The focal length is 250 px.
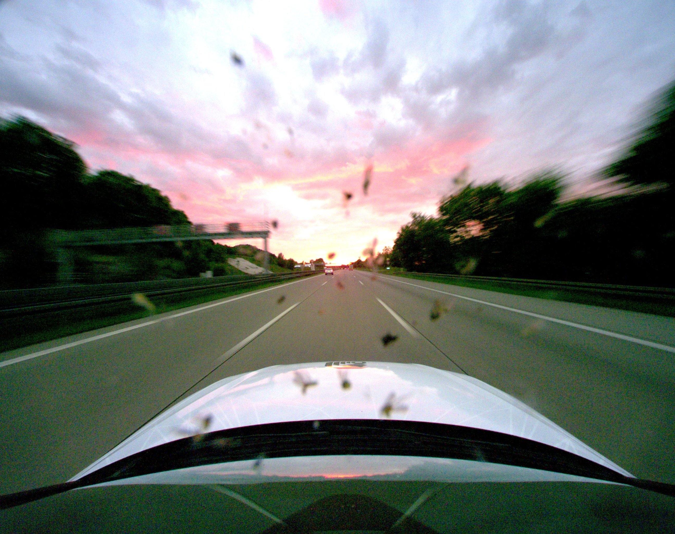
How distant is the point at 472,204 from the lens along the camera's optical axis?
913 inches

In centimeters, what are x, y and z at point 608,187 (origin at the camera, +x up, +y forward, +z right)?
(356, 1173, 1240)

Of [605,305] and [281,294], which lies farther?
[281,294]

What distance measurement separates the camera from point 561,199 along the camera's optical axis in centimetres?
1599

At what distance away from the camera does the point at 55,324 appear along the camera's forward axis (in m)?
6.90

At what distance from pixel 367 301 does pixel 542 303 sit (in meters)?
6.68

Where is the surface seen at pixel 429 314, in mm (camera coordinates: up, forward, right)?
(-1535, 8019, 2770)

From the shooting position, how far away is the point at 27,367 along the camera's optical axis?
4159 millimetres

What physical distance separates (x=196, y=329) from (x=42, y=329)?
3.69 meters

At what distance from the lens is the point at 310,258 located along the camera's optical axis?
59.2 metres

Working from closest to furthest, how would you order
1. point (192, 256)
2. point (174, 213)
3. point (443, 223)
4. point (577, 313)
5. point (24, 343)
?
point (24, 343), point (577, 313), point (443, 223), point (192, 256), point (174, 213)

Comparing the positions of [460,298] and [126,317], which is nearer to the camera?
[126,317]

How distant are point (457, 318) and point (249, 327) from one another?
5.82 metres

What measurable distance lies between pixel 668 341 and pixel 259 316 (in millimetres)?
9510

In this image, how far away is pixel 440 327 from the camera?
628cm

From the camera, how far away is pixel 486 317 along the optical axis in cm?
736

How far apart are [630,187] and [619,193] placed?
0.40 m

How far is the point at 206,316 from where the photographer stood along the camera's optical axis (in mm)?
8633

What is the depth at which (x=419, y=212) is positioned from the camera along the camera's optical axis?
48.4 metres

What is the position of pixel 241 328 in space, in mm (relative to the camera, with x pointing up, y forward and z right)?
(-1622, 6598, -2632)

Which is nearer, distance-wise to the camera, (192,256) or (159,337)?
(159,337)

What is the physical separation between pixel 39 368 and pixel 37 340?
2523 mm

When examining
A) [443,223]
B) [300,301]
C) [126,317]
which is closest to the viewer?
[126,317]
